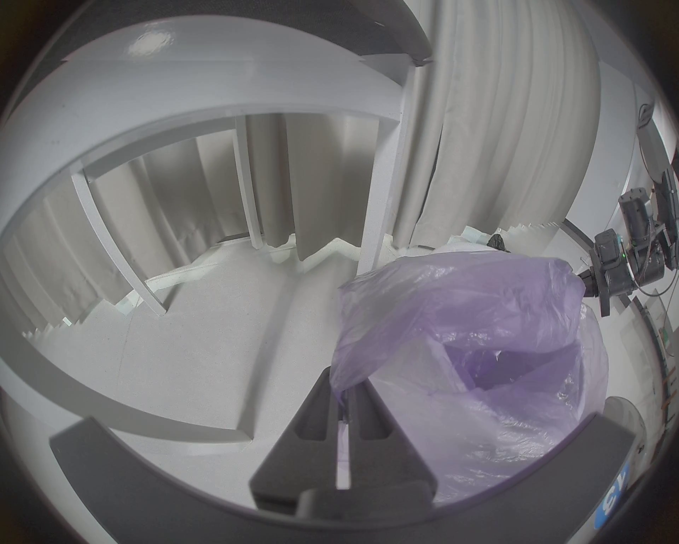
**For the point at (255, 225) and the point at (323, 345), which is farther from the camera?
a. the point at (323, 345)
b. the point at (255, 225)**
b

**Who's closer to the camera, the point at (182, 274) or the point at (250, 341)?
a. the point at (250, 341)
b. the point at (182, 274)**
a

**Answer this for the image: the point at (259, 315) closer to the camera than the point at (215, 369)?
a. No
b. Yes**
a

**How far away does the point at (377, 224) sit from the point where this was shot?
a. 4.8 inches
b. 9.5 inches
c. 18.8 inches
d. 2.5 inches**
b

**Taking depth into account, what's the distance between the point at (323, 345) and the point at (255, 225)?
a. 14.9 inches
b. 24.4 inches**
a

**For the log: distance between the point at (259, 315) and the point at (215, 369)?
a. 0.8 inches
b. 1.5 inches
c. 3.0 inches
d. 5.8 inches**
d

